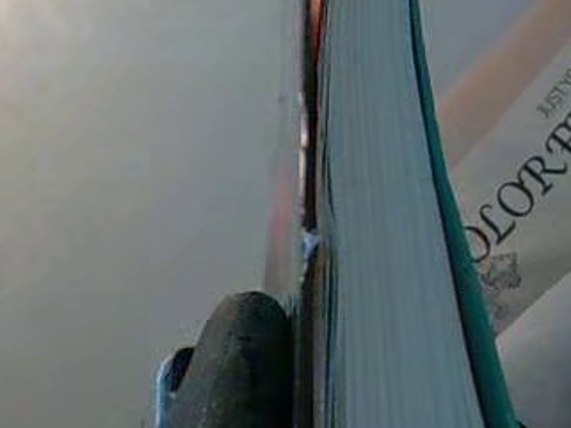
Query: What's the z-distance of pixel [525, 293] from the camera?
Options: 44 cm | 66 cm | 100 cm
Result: 100 cm
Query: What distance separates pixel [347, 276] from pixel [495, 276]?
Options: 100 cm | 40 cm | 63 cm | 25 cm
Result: 100 cm
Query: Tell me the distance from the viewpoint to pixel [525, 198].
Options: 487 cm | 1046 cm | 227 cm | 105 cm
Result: 105 cm
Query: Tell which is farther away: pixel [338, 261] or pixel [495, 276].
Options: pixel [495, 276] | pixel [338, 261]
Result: pixel [495, 276]
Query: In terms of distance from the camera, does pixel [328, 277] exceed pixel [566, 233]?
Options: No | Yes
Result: No
